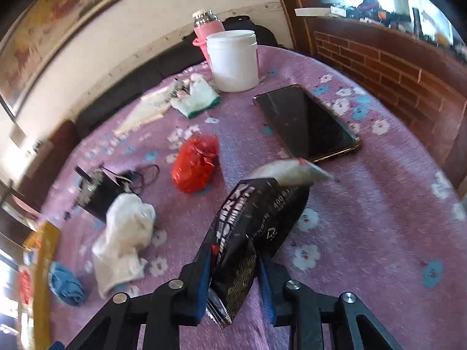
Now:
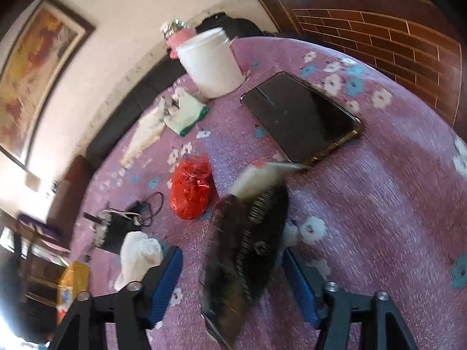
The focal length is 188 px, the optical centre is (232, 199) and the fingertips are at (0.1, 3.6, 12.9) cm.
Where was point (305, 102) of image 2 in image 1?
[313, 115]
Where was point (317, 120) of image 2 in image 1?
[322, 132]
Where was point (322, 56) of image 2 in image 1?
[337, 81]
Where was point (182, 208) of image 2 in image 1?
[185, 179]
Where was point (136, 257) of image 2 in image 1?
[126, 219]
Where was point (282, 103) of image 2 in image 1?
[293, 110]
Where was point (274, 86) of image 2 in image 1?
[287, 95]
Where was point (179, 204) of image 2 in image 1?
[183, 175]
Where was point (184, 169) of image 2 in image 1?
[194, 145]
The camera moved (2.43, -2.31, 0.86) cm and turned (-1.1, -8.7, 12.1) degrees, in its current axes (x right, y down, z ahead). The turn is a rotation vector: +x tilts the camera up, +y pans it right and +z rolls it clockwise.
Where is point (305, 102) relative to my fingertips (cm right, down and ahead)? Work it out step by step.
Same point in image 1: (313, 115)
Lens distortion: significant, but it mostly cancels in the depth
Corrected for the turn = (313, 115) rotated by (1.1, 8.7, -12.1) degrees = (328, 85)
Disparity in x = 328 - 305 = 23 px
Pixels from centre = 328 - 232 = 96 px
Depth = (focal length * move right - pixels from centre * move ahead) / disparity = (188 * 2.43 - 96 * 0.86) / 23 = (456.84 - 82.56) / 23 = 374.28 / 23 = 16.3 cm
Right of the camera: about 7.5 cm
Down from the camera: about -9.9 cm
Offset = (right, down, depth) - fingertips = (7.5, -9.9, 16.3) - (0.1, 3.6, 12.9) = (7.4, -13.5, 3.4) cm
Between the fingers? no
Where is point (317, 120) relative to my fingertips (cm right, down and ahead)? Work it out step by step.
Same point in image 1: (322, 132)
Lens distortion: significant, but it mostly cancels in the depth
Corrected for the turn = (322, 132) rotated by (1.1, 8.7, -12.1) degrees = (342, 100)
Disparity in x = 342 - 317 = 25 px
Pixels from centre = 342 - 232 = 110 px
Depth = (focal length * move right - pixels from centre * move ahead) / disparity = (188 * 2.43 - 110 * 0.86) / 25 = (456.84 - 94.6) / 25 = 362.24 / 25 = 14.5 cm
Right of the camera: about 7.7 cm
Down from the camera: about -7.1 cm
Offset = (right, down, depth) - fingertips = (7.7, -7.1, 14.5) - (0.1, 3.6, 12.9) = (7.6, -10.7, 1.6) cm
Between the fingers? no
